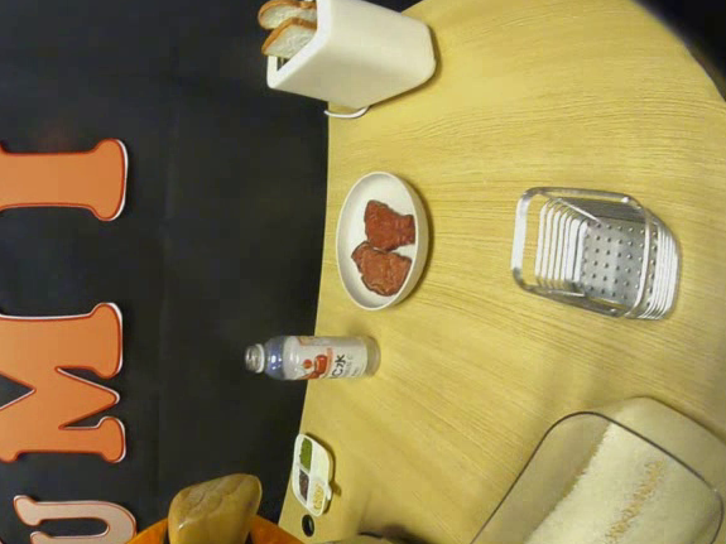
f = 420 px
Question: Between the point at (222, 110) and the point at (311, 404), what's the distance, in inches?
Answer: About 26.3 inches

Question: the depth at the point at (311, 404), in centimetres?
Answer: About 76.9 centimetres

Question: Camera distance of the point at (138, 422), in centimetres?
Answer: About 61.8 centimetres

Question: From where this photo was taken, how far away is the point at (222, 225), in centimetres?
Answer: About 68.0 centimetres

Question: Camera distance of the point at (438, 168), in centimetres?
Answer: About 48.2 centimetres

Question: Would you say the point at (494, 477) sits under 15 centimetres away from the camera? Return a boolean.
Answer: False

